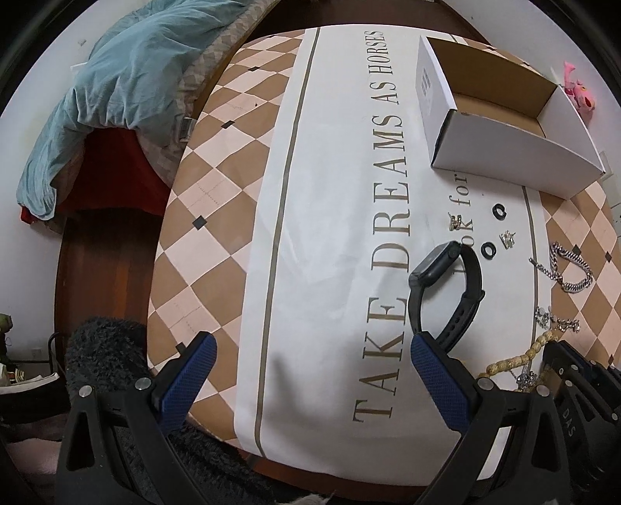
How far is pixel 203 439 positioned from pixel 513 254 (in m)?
0.322

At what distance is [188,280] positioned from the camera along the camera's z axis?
0.199 m

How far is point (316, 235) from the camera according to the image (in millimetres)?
181

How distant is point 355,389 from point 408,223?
12.9cm

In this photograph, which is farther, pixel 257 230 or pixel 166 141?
pixel 166 141

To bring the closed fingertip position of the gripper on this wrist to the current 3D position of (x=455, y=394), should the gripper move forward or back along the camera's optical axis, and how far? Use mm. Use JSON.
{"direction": "back", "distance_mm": 66}

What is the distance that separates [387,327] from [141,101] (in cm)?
42.4

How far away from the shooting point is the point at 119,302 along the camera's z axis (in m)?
0.773

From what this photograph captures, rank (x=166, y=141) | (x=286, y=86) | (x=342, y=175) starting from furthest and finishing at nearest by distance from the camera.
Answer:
(x=166, y=141)
(x=286, y=86)
(x=342, y=175)

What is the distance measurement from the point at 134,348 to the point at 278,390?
0.532 ft

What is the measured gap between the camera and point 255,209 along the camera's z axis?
197mm

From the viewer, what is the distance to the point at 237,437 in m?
0.164

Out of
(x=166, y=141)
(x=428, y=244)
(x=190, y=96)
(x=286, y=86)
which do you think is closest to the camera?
(x=428, y=244)

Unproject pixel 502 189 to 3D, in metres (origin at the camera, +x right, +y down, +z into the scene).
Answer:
(0.171, -0.066, 0.155)

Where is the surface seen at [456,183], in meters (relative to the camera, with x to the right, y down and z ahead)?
(0.121, -0.068, 0.165)

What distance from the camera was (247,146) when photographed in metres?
0.214

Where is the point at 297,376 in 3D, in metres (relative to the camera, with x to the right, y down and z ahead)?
(-0.010, 0.084, 0.164)

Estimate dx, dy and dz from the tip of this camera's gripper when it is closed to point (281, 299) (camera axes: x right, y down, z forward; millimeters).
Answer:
(-23, -8, 47)

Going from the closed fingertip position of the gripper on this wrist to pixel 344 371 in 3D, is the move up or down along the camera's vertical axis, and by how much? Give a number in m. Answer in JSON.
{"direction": "down", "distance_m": 0.043}

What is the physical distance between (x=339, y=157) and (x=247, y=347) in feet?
0.577

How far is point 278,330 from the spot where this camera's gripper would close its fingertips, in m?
0.052

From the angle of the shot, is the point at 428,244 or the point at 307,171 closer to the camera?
the point at 428,244

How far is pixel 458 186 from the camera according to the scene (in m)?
0.165

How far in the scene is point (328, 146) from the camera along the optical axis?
0.638 ft

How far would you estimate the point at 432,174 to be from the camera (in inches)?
6.74

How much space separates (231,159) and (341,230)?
5.32 inches
